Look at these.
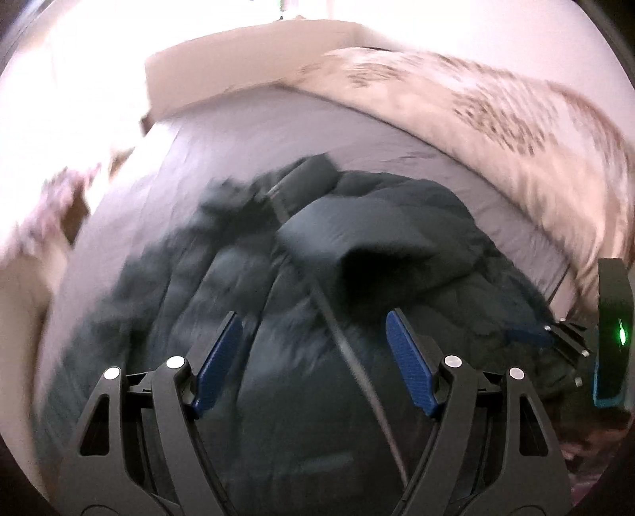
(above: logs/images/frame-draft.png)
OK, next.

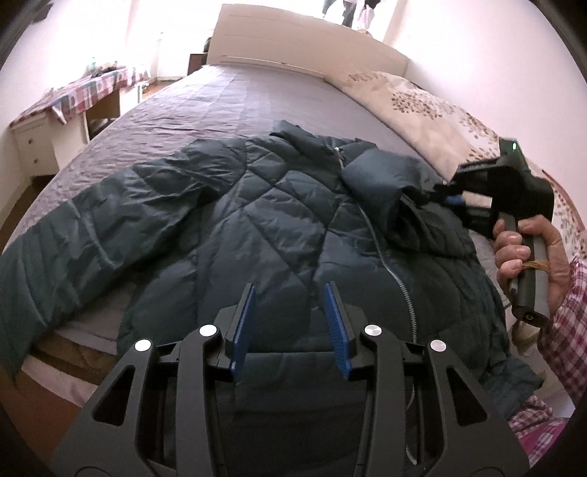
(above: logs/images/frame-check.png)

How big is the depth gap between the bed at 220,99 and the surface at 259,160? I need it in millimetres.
around 290 millimeters

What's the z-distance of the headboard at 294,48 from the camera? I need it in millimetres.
around 1365 millimeters

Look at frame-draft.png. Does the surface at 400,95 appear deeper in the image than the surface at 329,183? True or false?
true

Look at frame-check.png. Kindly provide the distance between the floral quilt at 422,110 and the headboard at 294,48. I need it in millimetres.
around 1229 millimeters

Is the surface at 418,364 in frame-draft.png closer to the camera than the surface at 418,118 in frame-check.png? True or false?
true

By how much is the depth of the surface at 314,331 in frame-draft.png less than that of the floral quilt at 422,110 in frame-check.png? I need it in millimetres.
615 millimeters

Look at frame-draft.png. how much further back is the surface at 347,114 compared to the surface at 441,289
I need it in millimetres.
around 539 millimeters

